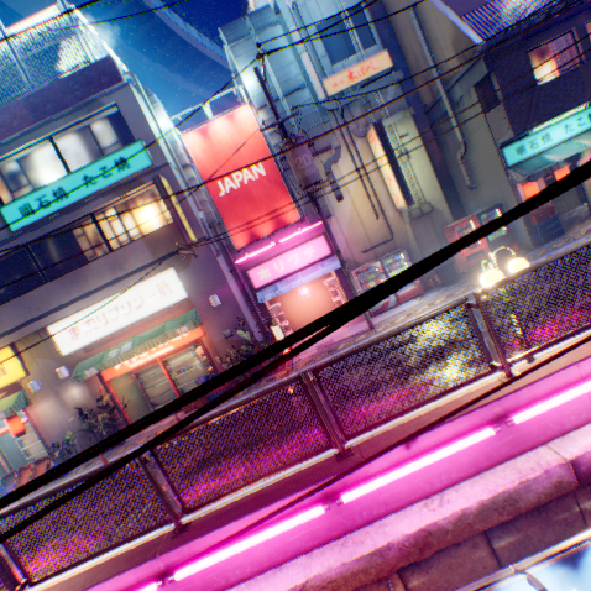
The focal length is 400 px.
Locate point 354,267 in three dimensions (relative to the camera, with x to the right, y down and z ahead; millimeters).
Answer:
(2570, -1175, 17212)

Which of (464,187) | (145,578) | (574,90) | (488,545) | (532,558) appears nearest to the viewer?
(532,558)

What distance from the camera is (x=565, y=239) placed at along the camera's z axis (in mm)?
14640

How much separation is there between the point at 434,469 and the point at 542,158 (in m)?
14.3

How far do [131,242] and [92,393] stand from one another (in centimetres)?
628

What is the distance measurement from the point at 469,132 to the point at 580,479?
49.9 feet

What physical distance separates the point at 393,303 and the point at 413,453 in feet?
38.7

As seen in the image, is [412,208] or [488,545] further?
[412,208]

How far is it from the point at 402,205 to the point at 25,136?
14142mm

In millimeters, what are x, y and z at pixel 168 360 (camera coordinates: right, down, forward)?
(-6011, 3125, 18828)

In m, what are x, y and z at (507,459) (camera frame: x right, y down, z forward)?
(2.81, 2.17, 5.09)

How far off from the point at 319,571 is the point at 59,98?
16731 millimetres

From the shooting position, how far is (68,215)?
1496 cm

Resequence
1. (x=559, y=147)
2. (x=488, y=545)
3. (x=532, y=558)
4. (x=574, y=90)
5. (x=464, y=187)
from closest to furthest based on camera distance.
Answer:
(x=532, y=558)
(x=488, y=545)
(x=574, y=90)
(x=559, y=147)
(x=464, y=187)

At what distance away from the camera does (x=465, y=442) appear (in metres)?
4.83

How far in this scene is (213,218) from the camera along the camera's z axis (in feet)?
53.8

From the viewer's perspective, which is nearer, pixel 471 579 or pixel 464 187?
pixel 471 579

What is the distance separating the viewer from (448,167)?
63.3 ft

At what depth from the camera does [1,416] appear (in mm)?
14849

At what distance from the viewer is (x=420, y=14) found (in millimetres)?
16124

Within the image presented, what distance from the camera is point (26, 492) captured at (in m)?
1.42

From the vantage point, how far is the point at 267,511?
16.6 feet
